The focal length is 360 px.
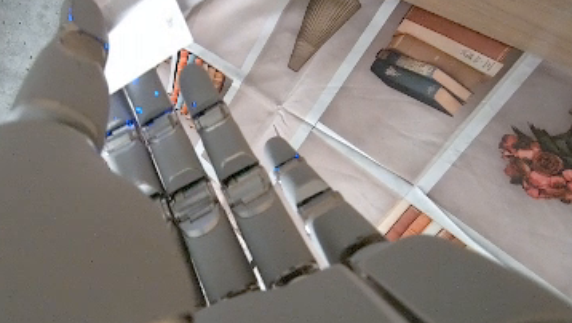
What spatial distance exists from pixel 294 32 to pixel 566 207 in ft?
1.27

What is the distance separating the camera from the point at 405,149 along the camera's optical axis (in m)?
0.53

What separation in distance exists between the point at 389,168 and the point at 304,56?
20.2 centimetres

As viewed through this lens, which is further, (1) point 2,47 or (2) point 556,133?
(1) point 2,47

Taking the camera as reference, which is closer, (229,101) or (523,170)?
(523,170)

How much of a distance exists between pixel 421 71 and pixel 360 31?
0.10 meters

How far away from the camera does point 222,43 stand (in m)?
0.66

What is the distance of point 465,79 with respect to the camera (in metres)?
0.52

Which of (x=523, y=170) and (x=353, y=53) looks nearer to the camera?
(x=523, y=170)

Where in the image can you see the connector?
(149,23)

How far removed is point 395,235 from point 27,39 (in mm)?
985

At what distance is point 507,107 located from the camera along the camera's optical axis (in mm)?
501

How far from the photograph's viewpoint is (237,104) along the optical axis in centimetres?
63.1

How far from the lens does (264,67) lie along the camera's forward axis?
620 millimetres

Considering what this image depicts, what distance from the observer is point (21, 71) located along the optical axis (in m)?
0.88

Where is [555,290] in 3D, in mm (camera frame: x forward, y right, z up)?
(458, 273, -130)

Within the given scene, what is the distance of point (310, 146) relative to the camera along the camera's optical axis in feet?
1.89

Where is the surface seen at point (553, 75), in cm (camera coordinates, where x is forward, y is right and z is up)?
(49.4, 27.6, 8.0)
